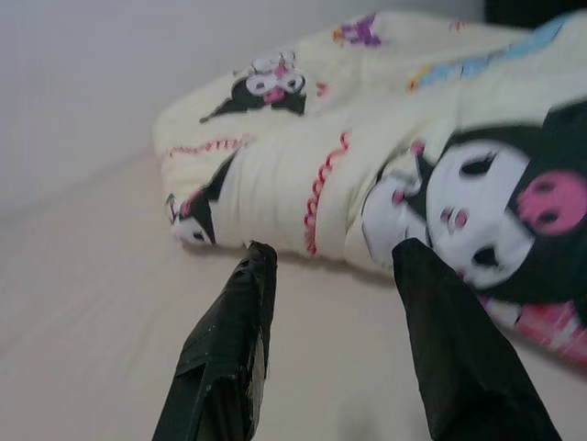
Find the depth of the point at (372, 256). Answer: 32.5 cm
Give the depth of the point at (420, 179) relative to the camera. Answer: 28.8 cm
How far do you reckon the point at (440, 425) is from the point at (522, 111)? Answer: 28.6 cm
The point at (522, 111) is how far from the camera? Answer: 28.6 cm
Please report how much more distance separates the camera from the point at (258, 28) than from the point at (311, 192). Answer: 49.3 cm
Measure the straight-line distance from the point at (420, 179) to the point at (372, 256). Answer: 7.8 cm
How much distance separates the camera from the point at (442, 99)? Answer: 33.6 cm
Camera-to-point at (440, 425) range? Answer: 7.3 cm
